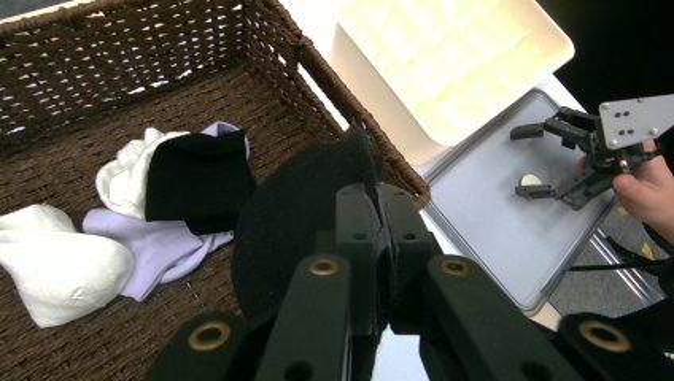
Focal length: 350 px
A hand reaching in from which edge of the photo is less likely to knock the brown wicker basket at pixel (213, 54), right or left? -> Right
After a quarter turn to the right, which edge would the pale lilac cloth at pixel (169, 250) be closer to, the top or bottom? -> Top
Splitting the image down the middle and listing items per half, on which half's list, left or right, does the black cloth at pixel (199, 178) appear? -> Left
